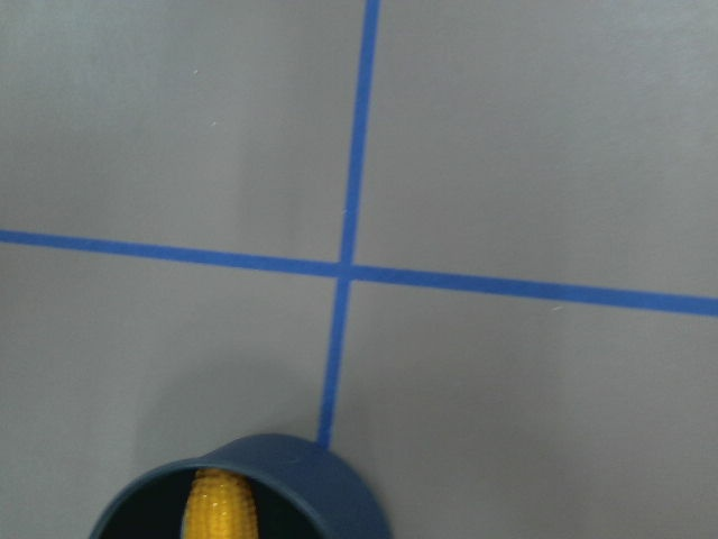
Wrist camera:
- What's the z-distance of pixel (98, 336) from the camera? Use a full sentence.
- The camera is separated from pixel (98, 336) by 39.5 centimeters.
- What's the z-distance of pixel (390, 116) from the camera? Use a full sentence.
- The camera is separated from pixel (390, 116) by 33.9 centimeters.
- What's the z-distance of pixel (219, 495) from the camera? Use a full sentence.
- The camera is separated from pixel (219, 495) by 33.7 centimeters.
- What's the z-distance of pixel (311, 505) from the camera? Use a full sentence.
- The camera is separated from pixel (311, 505) by 25.1 centimeters.
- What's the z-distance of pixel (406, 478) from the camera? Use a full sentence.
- The camera is separated from pixel (406, 478) by 32.4 centimeters.
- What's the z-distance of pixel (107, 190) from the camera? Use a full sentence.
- The camera is separated from pixel (107, 190) by 39.9 centimeters.
